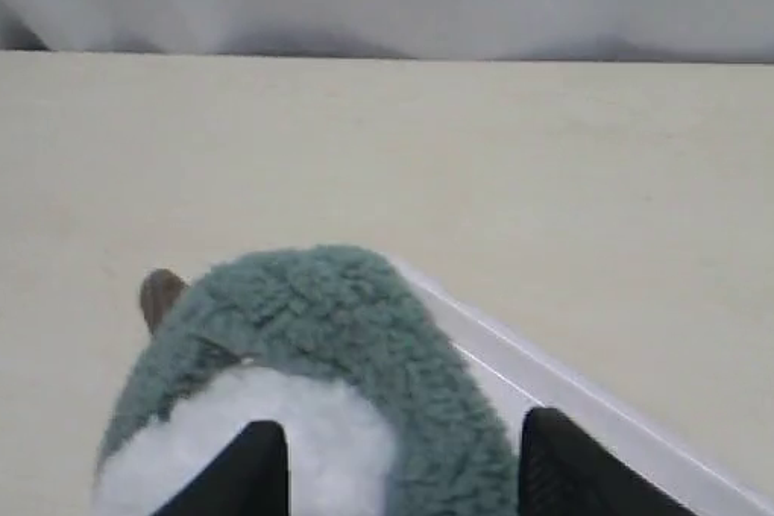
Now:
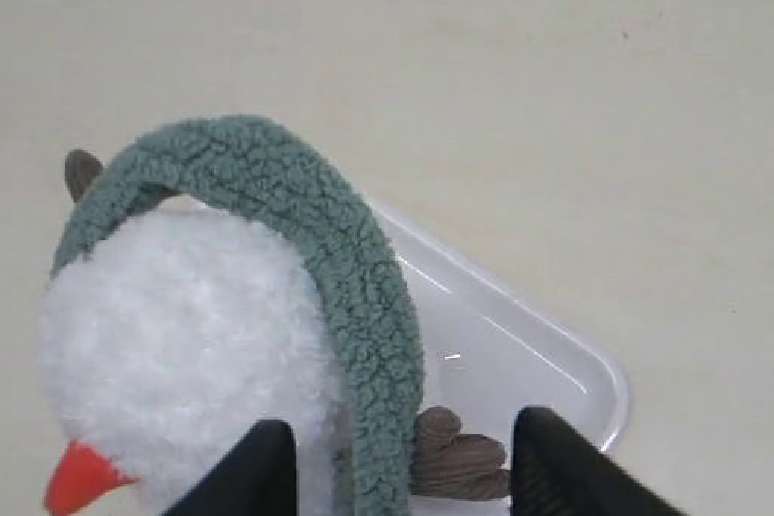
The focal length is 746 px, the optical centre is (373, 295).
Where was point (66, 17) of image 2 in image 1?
[145, 120]
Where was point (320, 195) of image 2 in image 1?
moved
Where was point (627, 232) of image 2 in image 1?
out of view
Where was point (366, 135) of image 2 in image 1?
[479, 247]
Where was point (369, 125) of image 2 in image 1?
[482, 235]
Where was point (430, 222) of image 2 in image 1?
[561, 350]
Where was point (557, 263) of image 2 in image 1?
[729, 406]
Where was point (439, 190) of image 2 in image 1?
[570, 312]
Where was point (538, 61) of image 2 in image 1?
[681, 163]
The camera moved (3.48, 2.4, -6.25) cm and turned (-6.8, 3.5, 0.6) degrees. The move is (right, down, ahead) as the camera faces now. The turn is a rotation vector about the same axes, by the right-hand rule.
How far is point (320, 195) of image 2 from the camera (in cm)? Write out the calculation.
In image 1: it moved, so can't triangulate
Depth ≈ 23.1 cm
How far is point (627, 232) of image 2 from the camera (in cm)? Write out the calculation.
In image 1: out of view, so can't triangulate
Depth ≈ 39.7 cm
